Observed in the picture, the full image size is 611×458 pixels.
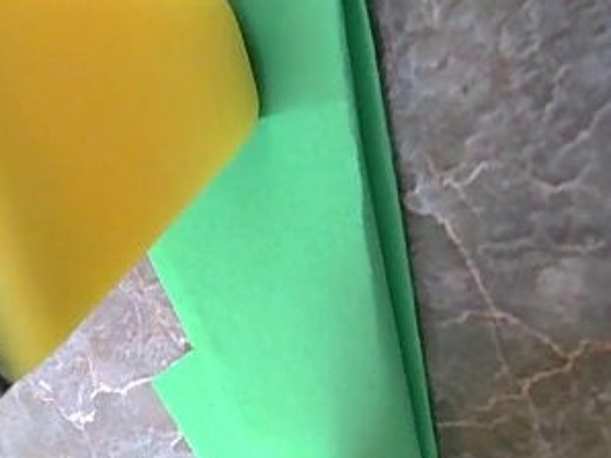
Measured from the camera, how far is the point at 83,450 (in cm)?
15.0

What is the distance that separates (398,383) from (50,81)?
44 mm

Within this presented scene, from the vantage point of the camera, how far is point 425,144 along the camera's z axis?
0.244ft

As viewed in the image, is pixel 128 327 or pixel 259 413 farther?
pixel 128 327

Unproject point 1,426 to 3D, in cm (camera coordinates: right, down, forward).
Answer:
(-6.7, 4.4, 17.9)

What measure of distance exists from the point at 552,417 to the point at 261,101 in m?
0.043

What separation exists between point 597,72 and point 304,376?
1.90 inches

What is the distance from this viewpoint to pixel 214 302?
4.01 inches

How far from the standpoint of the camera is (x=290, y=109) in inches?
3.27

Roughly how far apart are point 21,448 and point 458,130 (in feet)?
0.452

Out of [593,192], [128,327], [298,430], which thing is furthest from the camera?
[128,327]

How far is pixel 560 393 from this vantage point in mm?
70

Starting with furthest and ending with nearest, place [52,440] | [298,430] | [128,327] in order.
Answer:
[52,440]
[128,327]
[298,430]

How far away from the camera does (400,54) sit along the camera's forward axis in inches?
2.91

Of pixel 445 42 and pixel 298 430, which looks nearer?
pixel 445 42

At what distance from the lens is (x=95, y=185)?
6.9cm

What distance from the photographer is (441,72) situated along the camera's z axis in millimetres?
71

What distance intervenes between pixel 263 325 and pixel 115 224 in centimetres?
2.9

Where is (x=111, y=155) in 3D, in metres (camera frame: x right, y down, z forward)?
(-0.017, -0.006, 0.070)

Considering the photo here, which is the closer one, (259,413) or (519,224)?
(519,224)

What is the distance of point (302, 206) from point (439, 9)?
0.084 feet

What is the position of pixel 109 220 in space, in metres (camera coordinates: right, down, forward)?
(-0.017, -0.001, 0.070)

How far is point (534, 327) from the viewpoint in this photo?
0.070 metres
